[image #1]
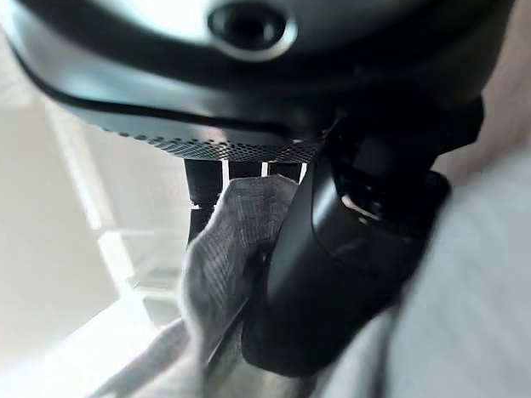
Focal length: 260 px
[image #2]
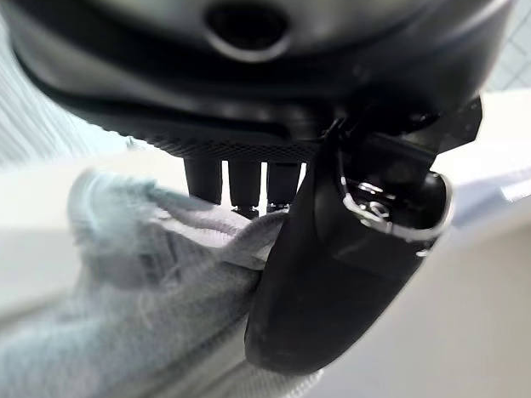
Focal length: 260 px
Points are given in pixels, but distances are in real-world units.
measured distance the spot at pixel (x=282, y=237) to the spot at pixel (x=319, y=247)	0.7 inches
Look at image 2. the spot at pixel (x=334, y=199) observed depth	2.1 inches
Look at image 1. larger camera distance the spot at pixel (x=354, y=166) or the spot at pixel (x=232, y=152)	the spot at pixel (x=232, y=152)
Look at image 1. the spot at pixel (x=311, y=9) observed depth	1.7 inches
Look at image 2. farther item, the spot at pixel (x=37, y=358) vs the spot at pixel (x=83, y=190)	the spot at pixel (x=83, y=190)
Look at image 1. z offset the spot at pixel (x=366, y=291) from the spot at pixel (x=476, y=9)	0.8 inches
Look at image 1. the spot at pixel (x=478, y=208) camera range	2.1 inches
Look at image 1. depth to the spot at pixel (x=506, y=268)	1.8 inches
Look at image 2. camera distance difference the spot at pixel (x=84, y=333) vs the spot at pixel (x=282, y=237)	2.3 inches
